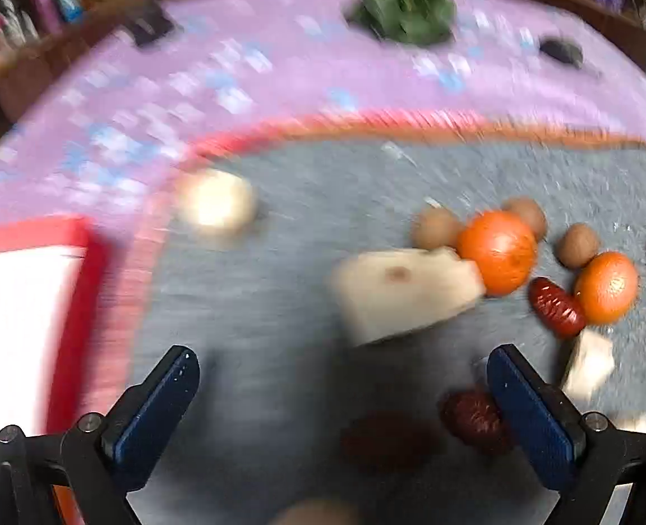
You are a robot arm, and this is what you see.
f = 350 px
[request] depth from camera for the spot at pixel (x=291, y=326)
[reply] 13.4 cm
